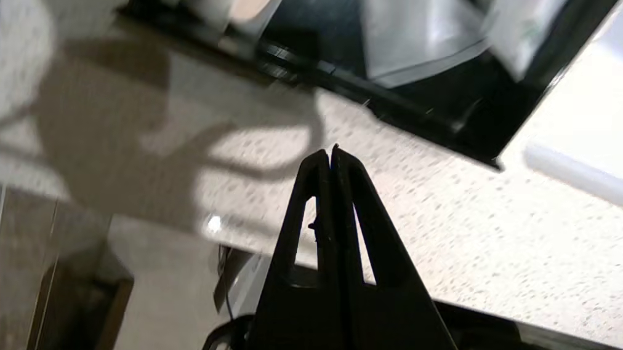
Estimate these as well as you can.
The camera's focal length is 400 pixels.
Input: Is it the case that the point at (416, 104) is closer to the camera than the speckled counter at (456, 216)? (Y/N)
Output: Y
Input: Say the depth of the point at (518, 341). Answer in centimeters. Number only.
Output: 55.0
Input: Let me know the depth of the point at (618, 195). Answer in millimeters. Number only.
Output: 320
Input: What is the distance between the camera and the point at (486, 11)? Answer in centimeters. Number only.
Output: 20.5
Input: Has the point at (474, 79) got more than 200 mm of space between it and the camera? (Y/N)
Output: Y
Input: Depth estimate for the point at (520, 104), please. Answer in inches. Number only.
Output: 8.6
